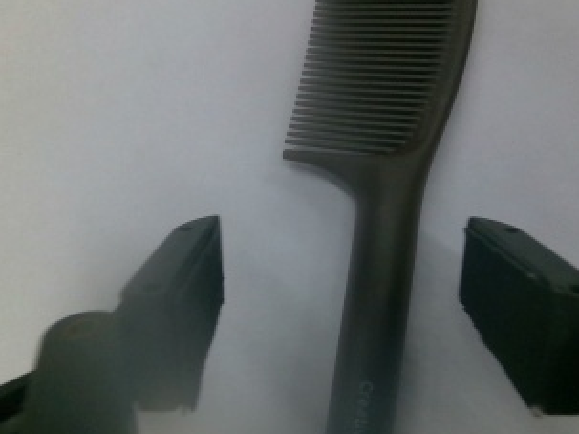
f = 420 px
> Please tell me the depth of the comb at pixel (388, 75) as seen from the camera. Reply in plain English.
The comb at pixel (388, 75) sits 132 millimetres from the camera.
